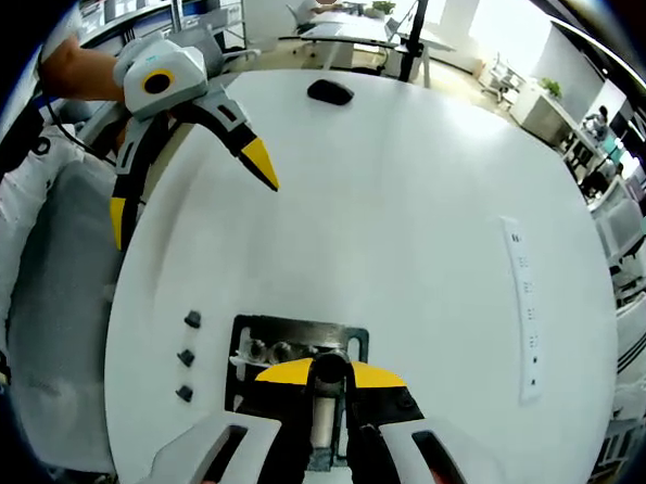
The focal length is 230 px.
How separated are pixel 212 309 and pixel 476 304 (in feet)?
1.031

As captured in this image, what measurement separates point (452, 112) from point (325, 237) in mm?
500

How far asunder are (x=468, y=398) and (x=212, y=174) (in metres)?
0.458

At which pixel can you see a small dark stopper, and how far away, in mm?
(329, 373), 108 mm

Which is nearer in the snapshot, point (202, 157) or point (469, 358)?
point (469, 358)

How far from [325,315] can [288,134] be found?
291 millimetres

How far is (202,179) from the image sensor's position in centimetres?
30.0

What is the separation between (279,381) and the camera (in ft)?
0.248

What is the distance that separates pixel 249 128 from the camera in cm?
18.1

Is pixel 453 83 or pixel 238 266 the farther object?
pixel 453 83

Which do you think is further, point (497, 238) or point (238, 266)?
point (497, 238)

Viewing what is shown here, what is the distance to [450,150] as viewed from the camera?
1.212 feet

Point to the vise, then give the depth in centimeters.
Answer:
[295,339], 17.3 centimeters

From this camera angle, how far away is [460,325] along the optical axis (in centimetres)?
22.6

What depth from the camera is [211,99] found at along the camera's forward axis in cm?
16.8

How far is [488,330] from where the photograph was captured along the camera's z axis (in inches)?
8.75

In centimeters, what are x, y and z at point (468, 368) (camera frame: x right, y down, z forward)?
(17.2, 14.7, 20.1)

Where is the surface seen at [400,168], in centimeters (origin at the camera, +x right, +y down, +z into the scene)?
(11.8, -11.4, 32.9)

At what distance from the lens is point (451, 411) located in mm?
178
